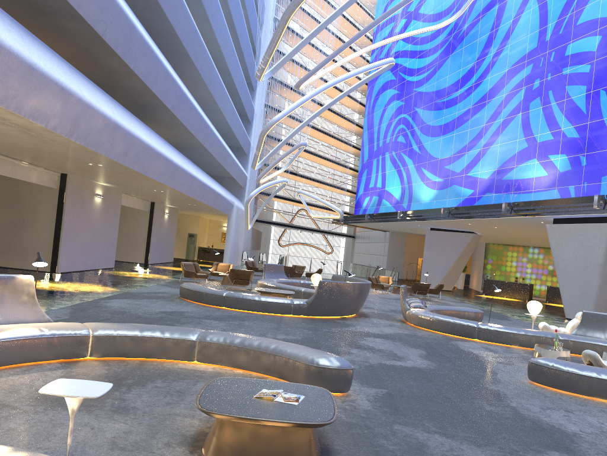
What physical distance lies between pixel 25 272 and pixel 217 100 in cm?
1299

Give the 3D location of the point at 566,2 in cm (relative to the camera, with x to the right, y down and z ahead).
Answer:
(1165, -1074, 2322)

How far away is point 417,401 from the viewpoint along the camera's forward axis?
253 inches

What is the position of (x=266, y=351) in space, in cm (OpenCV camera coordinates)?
(-48, 136, 678)

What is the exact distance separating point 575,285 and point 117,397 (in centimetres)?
2082

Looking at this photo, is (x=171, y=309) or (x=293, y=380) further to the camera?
(x=171, y=309)

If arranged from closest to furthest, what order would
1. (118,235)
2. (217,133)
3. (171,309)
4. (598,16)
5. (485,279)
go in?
(171,309), (598,16), (217,133), (118,235), (485,279)

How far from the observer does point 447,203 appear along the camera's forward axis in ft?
101

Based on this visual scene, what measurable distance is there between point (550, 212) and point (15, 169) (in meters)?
19.0

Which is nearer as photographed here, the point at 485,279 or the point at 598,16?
the point at 598,16

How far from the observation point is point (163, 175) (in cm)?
1770

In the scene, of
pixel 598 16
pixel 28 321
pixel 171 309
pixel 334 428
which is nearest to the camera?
pixel 334 428

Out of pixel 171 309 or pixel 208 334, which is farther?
pixel 171 309

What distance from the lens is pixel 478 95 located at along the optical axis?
28875 millimetres

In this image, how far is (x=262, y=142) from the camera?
1068 inches

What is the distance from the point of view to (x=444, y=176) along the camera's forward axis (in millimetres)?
31291

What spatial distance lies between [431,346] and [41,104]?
28.7 ft

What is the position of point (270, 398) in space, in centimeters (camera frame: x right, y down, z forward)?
(-29, 132, 456)

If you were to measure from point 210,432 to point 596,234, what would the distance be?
20.3 meters

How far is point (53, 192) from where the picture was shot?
59.4ft

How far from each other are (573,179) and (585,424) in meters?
18.1

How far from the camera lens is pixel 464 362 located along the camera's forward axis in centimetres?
943

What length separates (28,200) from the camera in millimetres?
18077
